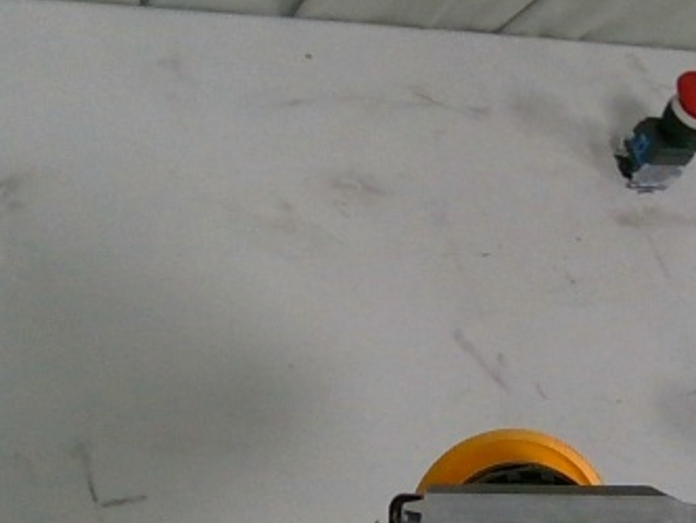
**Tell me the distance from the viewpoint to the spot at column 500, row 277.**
roughly 45.9 cm

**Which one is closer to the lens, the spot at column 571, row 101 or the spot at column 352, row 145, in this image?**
the spot at column 352, row 145

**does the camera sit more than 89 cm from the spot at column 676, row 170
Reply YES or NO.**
NO

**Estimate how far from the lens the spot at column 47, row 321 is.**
roughly 37.4 cm

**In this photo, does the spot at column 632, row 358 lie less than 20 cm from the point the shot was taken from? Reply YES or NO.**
NO

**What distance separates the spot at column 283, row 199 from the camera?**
roughly 44.6 cm

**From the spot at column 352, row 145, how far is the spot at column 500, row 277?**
roughly 11.1 cm

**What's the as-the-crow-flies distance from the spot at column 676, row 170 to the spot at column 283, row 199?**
roughly 25.5 cm

